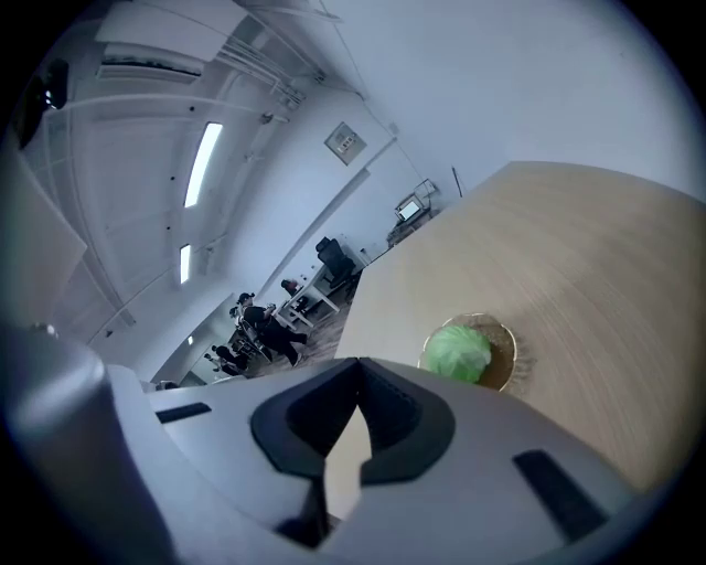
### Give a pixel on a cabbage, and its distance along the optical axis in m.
x=457, y=351, 0.19 meters

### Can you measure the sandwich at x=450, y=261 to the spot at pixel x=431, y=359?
I can't answer that: there isn't a sandwich in the photo.

